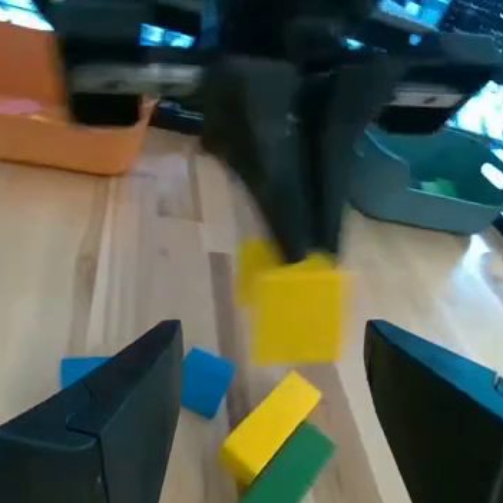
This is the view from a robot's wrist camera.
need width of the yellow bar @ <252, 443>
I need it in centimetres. 2.4 cm
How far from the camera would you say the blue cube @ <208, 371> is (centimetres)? 28.0 cm
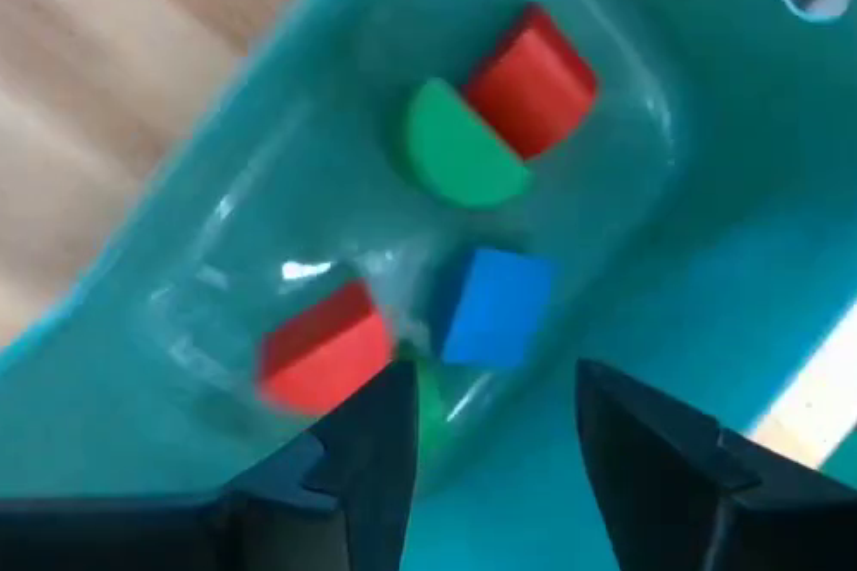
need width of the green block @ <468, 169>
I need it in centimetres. 2.4 cm
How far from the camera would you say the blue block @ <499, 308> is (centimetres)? 18.0 cm
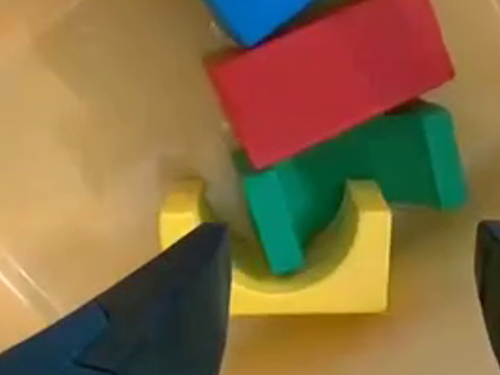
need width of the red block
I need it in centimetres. 3.0 cm
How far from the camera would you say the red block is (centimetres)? 16.2 cm
